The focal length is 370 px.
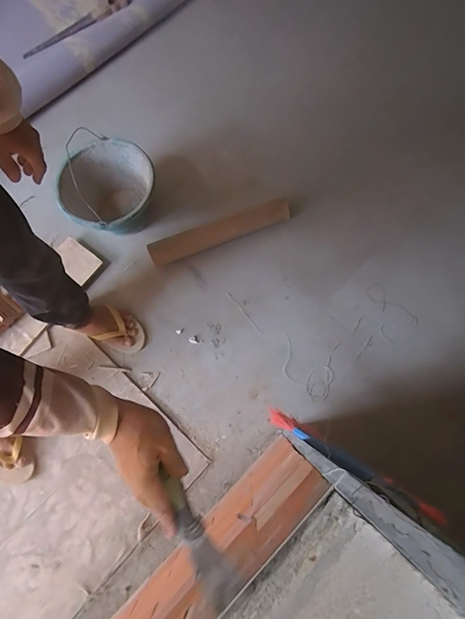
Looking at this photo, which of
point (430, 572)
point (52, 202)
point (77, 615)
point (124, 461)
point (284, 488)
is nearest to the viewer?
point (430, 572)

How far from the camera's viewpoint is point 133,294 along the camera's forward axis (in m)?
1.087

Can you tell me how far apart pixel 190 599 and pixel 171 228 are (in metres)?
0.942

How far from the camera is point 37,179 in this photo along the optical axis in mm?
599

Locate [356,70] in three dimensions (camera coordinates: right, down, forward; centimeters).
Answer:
(37.5, -72.3, 111.4)

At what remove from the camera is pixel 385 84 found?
111.3 centimetres

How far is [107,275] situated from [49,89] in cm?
75.7

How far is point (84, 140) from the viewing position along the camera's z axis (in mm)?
986

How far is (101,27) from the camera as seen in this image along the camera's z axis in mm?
1285

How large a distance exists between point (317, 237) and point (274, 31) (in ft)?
2.421

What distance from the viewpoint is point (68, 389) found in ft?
1.223

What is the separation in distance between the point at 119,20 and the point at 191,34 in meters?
0.249

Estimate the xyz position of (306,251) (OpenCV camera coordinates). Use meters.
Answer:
(0.216, -0.169, 1.081)

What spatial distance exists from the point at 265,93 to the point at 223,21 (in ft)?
0.954

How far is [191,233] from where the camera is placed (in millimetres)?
1052

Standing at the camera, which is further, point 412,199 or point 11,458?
point 412,199

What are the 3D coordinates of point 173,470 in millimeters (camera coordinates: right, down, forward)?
(-67, 185, 419)

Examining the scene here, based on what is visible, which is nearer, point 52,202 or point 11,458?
point 11,458

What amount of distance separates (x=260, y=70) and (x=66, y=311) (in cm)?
104.1

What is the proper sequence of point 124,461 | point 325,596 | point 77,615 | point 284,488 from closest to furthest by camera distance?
point 325,596 → point 124,461 → point 284,488 → point 77,615

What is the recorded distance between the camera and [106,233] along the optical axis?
3.625 feet

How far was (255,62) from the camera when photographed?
4.158 feet
